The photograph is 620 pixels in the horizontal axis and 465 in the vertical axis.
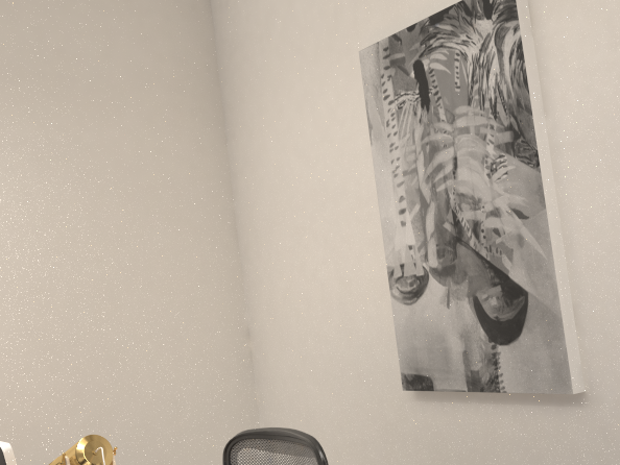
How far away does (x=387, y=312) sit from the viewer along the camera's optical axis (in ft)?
10.7

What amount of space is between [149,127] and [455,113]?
5.17ft

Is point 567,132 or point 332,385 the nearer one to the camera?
point 567,132

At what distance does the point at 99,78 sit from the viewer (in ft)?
12.6

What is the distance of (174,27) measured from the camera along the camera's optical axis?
13.4 feet

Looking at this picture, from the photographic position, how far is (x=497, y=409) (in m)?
2.86

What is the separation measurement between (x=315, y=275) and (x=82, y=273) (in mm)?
939

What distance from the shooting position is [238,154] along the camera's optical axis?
407 centimetres

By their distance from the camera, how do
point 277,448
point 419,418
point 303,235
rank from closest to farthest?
point 277,448, point 419,418, point 303,235

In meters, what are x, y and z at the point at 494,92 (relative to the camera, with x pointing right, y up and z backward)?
(0.54, 0.41, -2.72)

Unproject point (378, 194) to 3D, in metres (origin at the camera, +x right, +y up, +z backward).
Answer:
(0.23, 0.13, -3.20)

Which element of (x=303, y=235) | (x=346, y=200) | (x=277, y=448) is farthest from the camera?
(x=303, y=235)

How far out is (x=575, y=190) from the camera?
256 cm

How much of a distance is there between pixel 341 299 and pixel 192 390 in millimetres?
847

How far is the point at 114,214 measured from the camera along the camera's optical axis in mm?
3809

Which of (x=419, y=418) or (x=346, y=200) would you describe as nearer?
(x=419, y=418)

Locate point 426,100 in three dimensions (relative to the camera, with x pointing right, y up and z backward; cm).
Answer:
(37, 42, -297)

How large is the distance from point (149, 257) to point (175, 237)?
0.50ft

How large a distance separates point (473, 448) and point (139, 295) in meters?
1.56

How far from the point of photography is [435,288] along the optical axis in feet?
9.79

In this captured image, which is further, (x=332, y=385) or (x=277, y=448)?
(x=332, y=385)

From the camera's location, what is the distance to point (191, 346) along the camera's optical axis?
3924mm

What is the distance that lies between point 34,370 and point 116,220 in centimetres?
69
